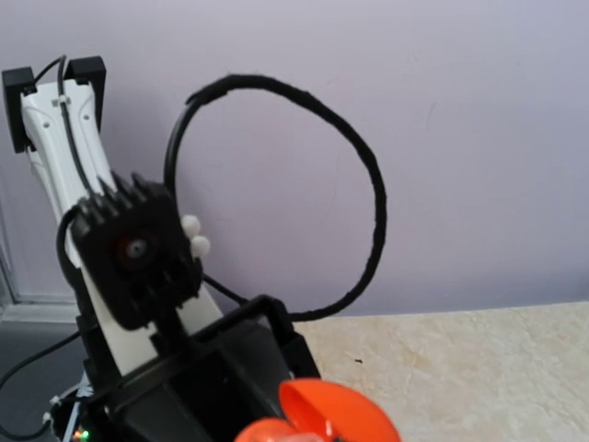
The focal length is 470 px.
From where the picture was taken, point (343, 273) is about 705 millimeters away.
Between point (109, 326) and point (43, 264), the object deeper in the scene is point (43, 264).
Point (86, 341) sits 292 millimeters from the camera.
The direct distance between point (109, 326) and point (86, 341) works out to 129 millimeters.
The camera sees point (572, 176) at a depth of 653 millimeters.
